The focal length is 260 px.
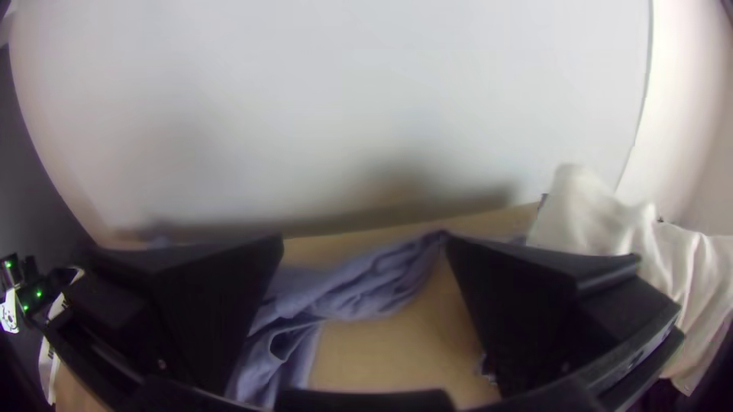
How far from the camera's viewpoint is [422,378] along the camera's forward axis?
0.20m

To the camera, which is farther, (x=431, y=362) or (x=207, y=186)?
(x=207, y=186)

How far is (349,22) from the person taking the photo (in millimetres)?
317

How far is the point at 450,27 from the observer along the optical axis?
1.033ft

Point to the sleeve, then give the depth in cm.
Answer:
[375, 283], 28.7 cm

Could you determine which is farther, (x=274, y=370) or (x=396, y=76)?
(x=396, y=76)

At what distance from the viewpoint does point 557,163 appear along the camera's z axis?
44.7 centimetres

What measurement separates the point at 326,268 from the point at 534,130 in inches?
16.71

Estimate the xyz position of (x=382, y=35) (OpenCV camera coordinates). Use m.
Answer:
(0.022, -0.194, 0.328)

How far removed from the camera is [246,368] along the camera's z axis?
20.7 cm

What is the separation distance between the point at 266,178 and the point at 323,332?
32.3 cm

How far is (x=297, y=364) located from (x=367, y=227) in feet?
1.20

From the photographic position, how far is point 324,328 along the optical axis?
0.27 m

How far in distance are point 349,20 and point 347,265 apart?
0.32 meters

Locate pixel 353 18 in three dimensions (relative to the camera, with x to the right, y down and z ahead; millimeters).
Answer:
(-18, -214, 313)

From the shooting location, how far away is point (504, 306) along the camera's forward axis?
0.06m

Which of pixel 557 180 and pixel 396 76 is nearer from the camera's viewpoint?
pixel 557 180

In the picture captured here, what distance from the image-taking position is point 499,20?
0.983ft
